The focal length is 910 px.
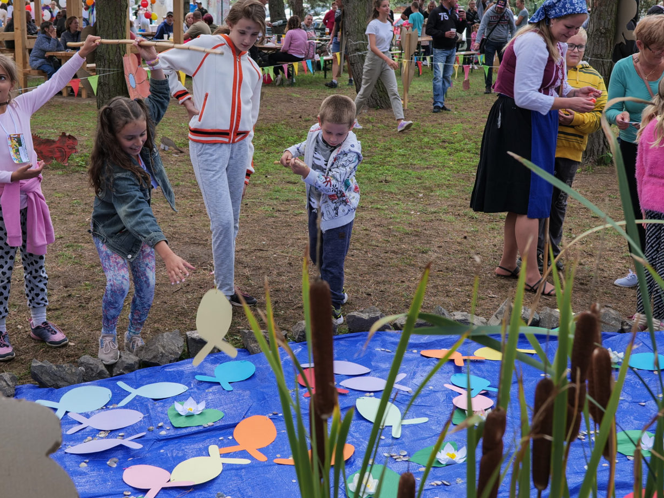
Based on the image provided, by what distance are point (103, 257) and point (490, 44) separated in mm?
11422

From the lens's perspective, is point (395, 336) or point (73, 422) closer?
point (73, 422)

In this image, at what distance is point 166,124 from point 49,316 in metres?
7.69

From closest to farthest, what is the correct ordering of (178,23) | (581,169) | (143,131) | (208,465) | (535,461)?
(535,461) → (208,465) → (143,131) → (581,169) → (178,23)

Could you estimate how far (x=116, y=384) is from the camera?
12.4 ft

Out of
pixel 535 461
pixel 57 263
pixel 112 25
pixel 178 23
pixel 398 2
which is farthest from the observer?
pixel 398 2

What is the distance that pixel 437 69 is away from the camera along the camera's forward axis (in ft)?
44.0

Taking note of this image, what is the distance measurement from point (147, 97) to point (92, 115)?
8320 mm

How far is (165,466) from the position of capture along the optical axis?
3165 millimetres

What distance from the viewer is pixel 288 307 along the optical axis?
4.82 metres

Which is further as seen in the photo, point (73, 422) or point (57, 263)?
point (57, 263)

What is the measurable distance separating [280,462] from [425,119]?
31.5 feet

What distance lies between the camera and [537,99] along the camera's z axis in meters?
4.47

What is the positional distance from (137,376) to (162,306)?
1.02 m

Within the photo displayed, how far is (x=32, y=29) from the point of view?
2073 centimetres

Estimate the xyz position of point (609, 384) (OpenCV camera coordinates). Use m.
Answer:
(0.24, 0.12, 0.82)

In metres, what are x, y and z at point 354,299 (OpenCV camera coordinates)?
(0.12, 0.28, 5.00)

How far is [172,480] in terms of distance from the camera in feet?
9.96

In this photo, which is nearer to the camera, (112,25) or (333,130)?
(333,130)

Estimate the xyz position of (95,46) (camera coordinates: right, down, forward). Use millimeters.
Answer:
(-1002, -856, 3780)

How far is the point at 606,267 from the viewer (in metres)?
5.87

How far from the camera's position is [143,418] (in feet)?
11.4

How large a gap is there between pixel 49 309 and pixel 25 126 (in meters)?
1.16
